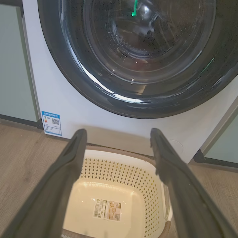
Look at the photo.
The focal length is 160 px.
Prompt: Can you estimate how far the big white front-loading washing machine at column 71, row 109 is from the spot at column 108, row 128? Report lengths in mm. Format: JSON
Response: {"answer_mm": 146}

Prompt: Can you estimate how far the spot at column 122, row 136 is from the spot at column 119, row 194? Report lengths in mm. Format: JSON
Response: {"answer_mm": 200}

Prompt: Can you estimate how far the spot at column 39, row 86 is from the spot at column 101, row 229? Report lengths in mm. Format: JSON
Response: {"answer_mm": 472}

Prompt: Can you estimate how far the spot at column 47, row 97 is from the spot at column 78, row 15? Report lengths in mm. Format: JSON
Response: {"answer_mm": 282}

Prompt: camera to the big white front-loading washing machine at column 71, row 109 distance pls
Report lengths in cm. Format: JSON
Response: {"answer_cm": 57.1}

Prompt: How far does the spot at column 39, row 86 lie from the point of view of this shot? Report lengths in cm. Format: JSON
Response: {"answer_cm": 52.9}

